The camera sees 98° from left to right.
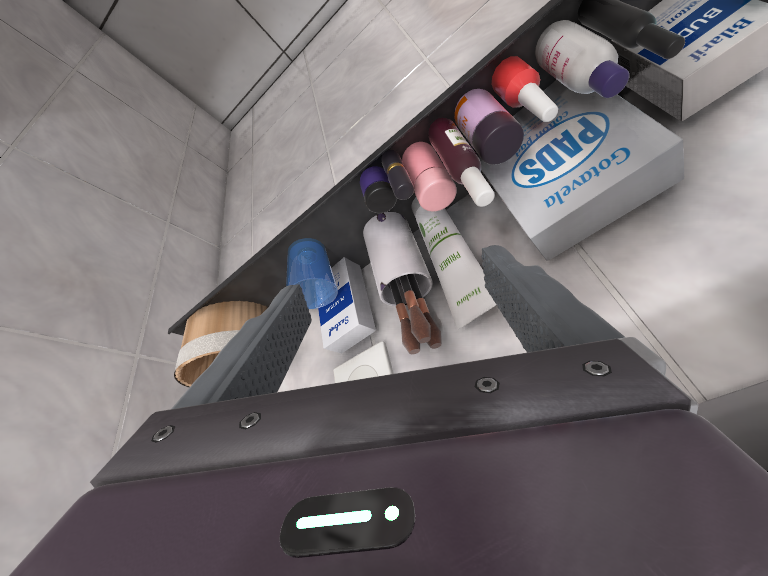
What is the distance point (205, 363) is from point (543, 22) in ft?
1.897

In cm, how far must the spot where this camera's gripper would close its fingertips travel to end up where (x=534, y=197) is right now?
19.1

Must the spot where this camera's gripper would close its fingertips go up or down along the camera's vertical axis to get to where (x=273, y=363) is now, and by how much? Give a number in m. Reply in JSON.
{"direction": "down", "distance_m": 0.032}

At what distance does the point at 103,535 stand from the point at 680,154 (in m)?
0.359

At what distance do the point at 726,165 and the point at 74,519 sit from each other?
41.7 cm

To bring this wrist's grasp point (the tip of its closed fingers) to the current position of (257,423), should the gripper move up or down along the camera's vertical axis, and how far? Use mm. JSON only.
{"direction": "down", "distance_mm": 30}

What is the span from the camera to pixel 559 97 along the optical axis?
0.318 metres

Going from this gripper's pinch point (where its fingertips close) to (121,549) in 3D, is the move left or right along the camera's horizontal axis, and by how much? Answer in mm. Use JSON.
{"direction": "left", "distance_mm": 44}

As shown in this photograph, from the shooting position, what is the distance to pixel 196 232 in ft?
2.581

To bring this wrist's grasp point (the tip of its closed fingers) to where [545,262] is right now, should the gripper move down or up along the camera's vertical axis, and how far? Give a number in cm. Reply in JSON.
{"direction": "up", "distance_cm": 2.4}

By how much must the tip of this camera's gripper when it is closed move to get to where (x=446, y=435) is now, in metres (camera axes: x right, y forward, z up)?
(0.006, -0.128, -0.027)

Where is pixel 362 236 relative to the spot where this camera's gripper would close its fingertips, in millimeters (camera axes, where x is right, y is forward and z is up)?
(-33, 249, 66)

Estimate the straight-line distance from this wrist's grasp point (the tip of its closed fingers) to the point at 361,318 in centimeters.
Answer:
22.2

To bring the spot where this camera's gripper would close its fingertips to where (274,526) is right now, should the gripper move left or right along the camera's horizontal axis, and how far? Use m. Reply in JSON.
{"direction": "left", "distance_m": 0.020}

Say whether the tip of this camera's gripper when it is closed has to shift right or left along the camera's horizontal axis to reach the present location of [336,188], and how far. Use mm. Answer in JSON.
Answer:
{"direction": "left", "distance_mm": 57}

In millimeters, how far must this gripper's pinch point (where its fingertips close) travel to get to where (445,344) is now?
195

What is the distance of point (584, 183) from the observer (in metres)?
0.274

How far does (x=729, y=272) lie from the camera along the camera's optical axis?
0.244 m

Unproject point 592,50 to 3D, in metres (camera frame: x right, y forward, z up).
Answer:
(0.157, 0.251, 0.179)

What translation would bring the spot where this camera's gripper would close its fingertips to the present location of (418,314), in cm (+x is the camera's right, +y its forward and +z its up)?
(3.0, 14.7, -2.8)
